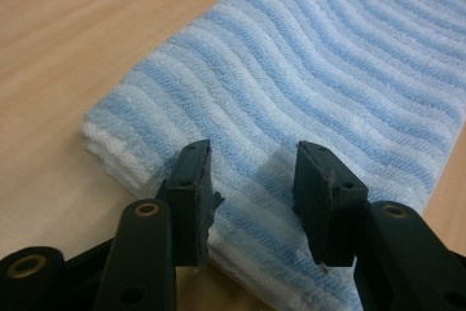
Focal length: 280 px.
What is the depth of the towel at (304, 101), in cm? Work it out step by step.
Physical size ≈ 13.7 cm
Edges: (187, 26), (434, 184)
Size in pixels = √((434 − 187)² + (184 − 26)²) = 293 px
Distance = focal length × physical size ÷ size in pixels = 280 × 13.7 ÷ 293 = 13.1 cm
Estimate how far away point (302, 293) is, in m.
0.088
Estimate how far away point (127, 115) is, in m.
0.097
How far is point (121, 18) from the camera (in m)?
0.140
